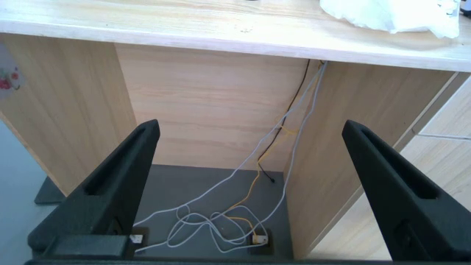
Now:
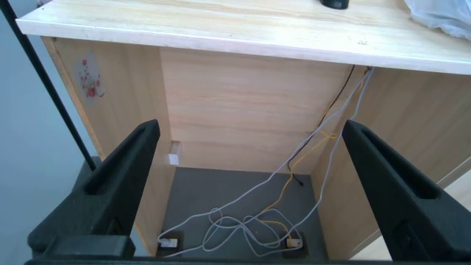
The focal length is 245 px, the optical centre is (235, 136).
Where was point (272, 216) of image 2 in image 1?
[240, 213]
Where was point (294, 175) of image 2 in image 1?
[264, 172]
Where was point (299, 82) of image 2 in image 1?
[257, 78]
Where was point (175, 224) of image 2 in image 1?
[139, 220]
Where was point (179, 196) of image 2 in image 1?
[148, 192]
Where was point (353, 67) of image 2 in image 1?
[308, 62]
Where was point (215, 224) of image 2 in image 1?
[181, 221]
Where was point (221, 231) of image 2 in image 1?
[187, 227]
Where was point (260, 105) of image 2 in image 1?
[222, 101]
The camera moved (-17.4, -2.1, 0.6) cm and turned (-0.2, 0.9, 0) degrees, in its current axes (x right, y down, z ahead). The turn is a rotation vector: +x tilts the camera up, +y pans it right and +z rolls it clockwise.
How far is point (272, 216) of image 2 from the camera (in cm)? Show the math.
Match in image 1: (240, 213)
Lens distortion: small
Corrected for the turn = (240, 213) rotated by (0.2, -0.9, 0) degrees = (236, 212)
Disparity in x = 236 - 272 = -36 px
Pixels from centre = 236 - 235 = 1 px
Depth = (focal length × move right - pixels from centre × move ahead) / disparity = (245 × (-17.4) - 1 × 0.6) / (-36) = (-4263 - 0.6) / (-36) = -4263.6 / (-36) = 118.4 cm
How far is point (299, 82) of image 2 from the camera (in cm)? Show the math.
Match in image 1: (257, 78)
Lens distortion: small
Corrected for the turn = (257, 78) rotated by (0.2, -0.9, 0) degrees = (253, 77)
Disparity in x = 253 - 299 = -46 px
Pixels from centre = 253 - 235 = 18 px
Depth = (focal length × move right - pixels from centre × move ahead) / disparity = (245 × (-17.4) - 18 × 0.6) / (-46) = (-4263 - 10.8) / (-46) = -4273.8 / (-46) = 92.9 cm
